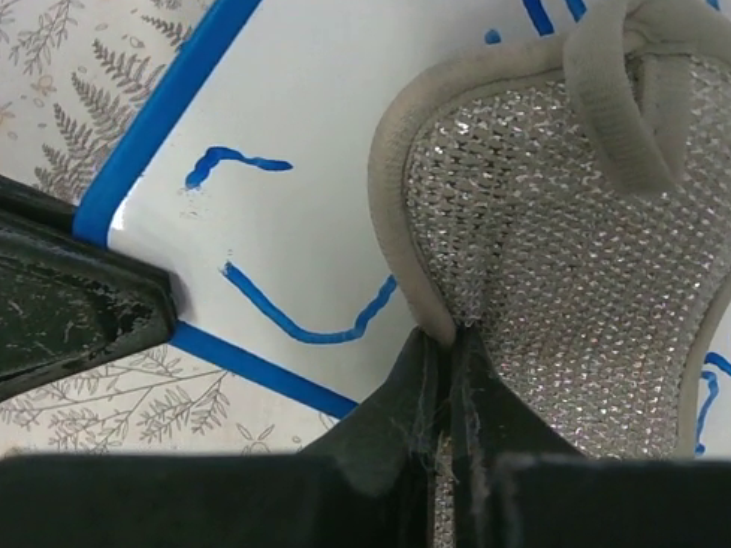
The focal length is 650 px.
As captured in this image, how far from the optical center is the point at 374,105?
4.89 inches

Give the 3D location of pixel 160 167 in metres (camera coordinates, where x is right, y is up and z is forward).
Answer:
(-0.036, 0.019, 0.122)

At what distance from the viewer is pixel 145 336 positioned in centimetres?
13.0

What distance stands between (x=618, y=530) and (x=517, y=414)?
0.063 metres

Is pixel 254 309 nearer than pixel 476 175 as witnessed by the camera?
No

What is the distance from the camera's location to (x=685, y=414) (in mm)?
151

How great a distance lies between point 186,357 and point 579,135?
23.3 cm

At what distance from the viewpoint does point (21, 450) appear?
0.332 m

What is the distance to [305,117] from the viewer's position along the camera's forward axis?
12.2cm

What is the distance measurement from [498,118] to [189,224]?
2.40 inches

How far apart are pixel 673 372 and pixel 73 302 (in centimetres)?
12.7

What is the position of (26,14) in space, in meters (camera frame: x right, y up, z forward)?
(-0.172, 0.133, 0.350)

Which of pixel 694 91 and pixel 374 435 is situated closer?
pixel 374 435

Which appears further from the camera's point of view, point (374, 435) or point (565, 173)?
point (565, 173)

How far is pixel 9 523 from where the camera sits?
3.5 cm

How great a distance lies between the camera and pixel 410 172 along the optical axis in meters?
0.118

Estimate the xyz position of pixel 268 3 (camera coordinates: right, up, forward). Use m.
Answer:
(-0.016, 0.046, 0.113)

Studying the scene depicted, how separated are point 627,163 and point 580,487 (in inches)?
3.77

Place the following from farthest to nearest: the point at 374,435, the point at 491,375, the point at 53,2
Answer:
the point at 53,2 → the point at 491,375 → the point at 374,435

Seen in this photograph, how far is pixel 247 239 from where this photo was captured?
0.428ft

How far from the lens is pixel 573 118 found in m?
0.111

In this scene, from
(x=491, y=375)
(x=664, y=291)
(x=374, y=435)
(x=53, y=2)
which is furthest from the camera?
(x=53, y=2)

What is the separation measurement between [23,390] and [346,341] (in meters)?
0.061
